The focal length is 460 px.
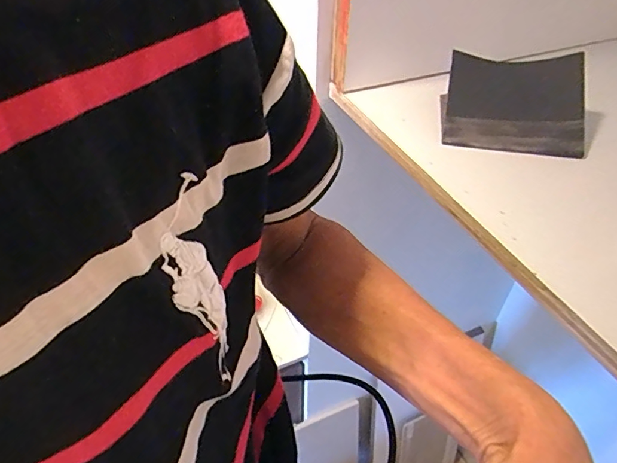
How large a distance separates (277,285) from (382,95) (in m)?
0.310

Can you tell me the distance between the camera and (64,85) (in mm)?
136

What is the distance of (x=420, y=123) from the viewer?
0.494 meters

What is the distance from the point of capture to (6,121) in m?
0.123

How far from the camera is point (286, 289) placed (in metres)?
0.340

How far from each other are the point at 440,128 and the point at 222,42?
343 millimetres

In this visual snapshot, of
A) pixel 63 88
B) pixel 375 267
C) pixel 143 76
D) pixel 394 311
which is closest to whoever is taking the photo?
pixel 63 88

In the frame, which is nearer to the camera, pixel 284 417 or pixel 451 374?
pixel 451 374

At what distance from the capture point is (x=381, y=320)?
284 mm

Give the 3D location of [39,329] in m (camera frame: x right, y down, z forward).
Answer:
(-0.082, 0.030, 0.142)

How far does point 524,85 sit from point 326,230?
12.24 inches

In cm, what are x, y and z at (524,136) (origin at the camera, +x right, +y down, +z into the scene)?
(22.6, -9.9, 47.8)

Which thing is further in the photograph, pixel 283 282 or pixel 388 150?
pixel 388 150

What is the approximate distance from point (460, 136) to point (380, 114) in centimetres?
9.1

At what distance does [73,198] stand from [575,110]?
49.0 cm

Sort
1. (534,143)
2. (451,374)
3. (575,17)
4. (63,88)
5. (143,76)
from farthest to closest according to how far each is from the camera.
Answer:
1. (575,17)
2. (534,143)
3. (451,374)
4. (143,76)
5. (63,88)

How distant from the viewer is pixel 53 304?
5.62 inches

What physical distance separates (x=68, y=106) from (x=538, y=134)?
46.6cm

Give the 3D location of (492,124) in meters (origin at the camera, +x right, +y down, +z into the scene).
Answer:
(0.196, -0.113, 0.487)

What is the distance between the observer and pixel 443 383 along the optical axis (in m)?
0.241

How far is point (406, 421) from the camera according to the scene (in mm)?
1354

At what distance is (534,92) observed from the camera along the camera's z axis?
1.612ft

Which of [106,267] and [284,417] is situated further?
[284,417]
